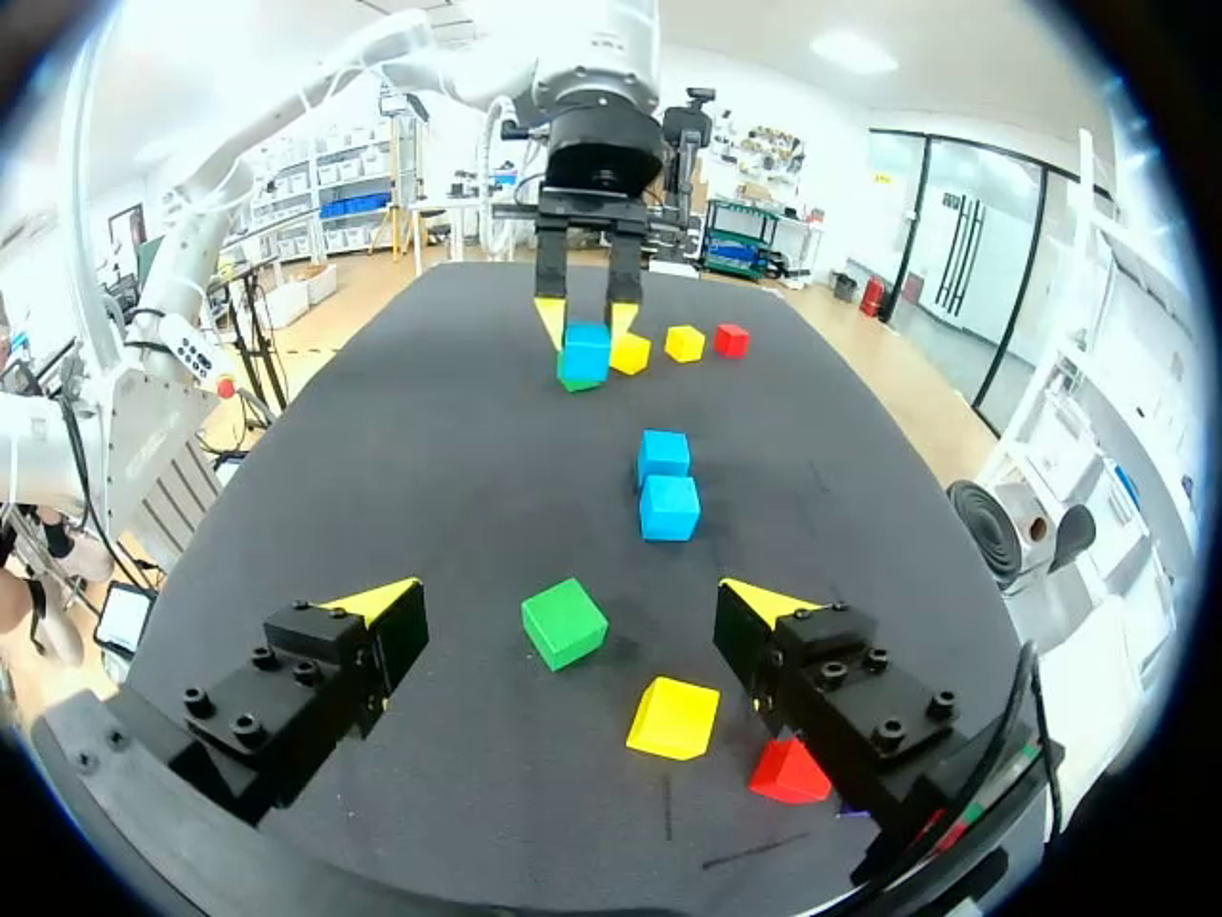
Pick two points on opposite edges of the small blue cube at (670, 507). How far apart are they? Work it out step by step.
Real span ≈ 3.9 cm
Endpoints: (670, 476), (670, 539)
Apparent span = 539 - 476 = 63 px
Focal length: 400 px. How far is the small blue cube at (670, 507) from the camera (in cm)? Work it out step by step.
Distance = focal length * real span / apparent span = 400 * 3.9 / 63 = 24.8 cm
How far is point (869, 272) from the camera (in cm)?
361.9
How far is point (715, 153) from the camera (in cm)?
344.1
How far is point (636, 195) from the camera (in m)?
0.240
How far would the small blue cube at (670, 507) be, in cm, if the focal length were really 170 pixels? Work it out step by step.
Distance = focal length * real span / apparent span = 170 * 3.9 / 63 = 10.5 cm
